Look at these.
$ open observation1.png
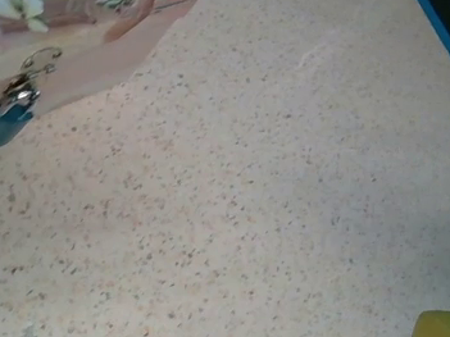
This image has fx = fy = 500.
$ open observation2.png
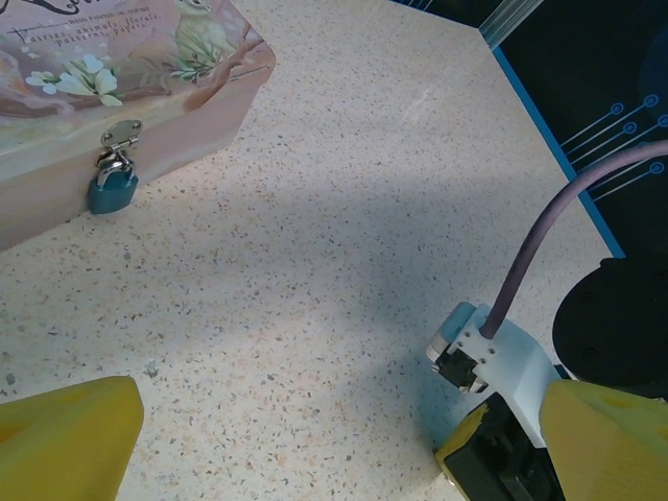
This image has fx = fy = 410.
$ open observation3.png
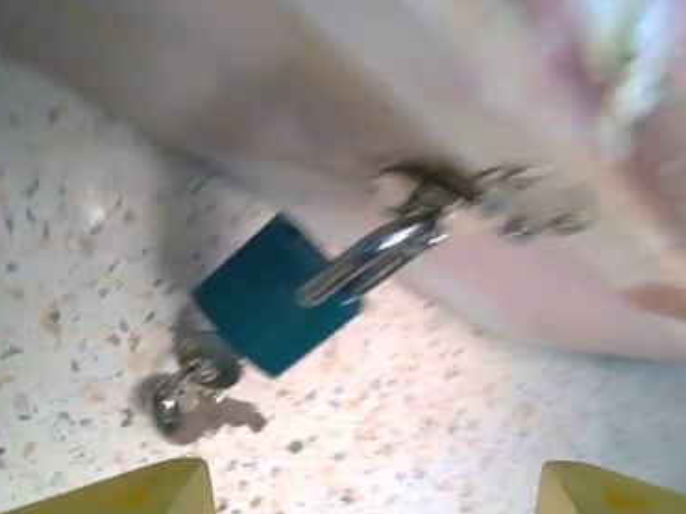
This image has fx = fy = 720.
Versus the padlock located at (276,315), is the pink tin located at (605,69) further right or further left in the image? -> right
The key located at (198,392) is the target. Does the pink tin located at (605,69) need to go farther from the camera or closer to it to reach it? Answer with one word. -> farther
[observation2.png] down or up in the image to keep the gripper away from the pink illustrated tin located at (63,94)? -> down
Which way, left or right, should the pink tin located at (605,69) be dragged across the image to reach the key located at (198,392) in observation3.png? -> left
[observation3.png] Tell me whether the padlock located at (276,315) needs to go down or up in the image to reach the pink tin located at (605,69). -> up
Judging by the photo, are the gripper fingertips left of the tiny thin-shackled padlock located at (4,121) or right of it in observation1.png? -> right
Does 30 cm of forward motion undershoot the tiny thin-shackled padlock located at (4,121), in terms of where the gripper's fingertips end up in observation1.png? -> No.
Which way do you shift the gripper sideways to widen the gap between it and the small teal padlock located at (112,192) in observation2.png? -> right
